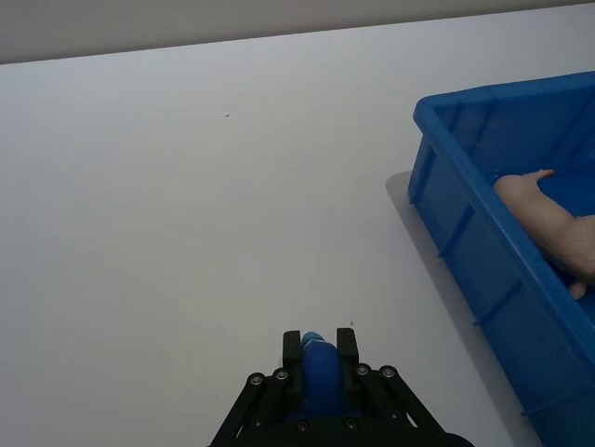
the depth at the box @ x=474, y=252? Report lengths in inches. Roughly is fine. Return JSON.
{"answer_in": 7}
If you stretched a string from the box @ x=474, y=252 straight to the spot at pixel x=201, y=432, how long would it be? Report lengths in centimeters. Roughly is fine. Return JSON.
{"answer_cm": 16}
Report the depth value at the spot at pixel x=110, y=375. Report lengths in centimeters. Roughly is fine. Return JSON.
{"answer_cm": 18}
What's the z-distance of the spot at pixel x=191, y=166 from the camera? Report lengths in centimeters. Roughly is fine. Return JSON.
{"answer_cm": 27}
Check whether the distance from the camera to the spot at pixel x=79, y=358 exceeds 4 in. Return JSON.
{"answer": true}
